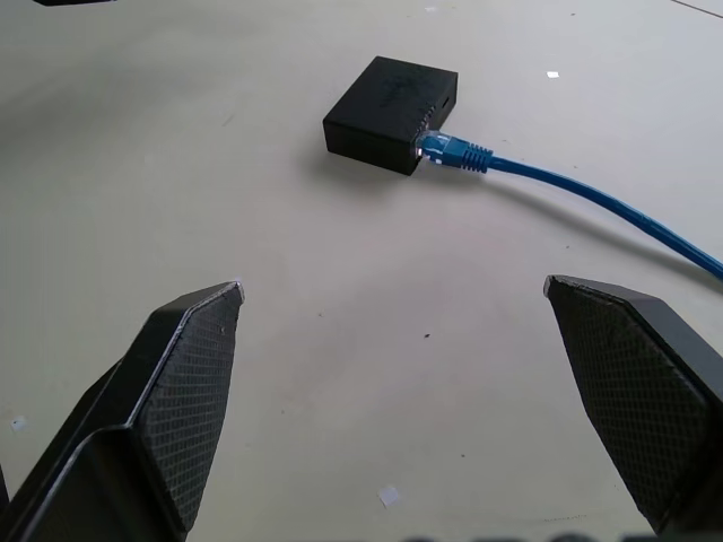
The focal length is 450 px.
Q1. Please report the distance between the lens and the plug at [453, 153].
Options: 4.9 inches | 7.9 inches
A1. 7.9 inches

Q2. Quick one: depth of the spot at pixel [677, 360]?
Options: 1.3 inches | 0.6 inches | 2.5 inches | 4.9 inches
A2. 2.5 inches

Q3. Depth reading at the spot at pixel [446, 68]?
Options: 2.5 inches | 5.0 inches | 10.0 inches
A3. 10.0 inches

Q4. Along the camera's optical axis, how much farther is the spot at pixel [461, 88] than the spot at pixel [447, 378]?
Options: 7.9 inches | 3.6 inches
A4. 3.6 inches

Q5. Given 20 inches, is the spot at pixel [348, 177] nearer the camera than that?
Options: Yes | No
A5. Yes

Q6. Depth estimate for the spot at pixel [689, 293], please.
Options: 12.2 inches | 3.4 inches | 6.4 inches | 23.2 inches
A6. 6.4 inches

Q7. How far away does the spot at pixel [646, 472] sit from the point where this was shot?
Options: 0.4 inches | 2.7 inches | 1.4 inches | 0.7 inches
A7. 2.7 inches

Q8. How far apart, point to point, are the spot at pixel [446, 68] and the plug at [453, 153]?
Options: 3.2 inches | 6.9 inches | 2.2 inches | 4.7 inches
A8. 3.2 inches

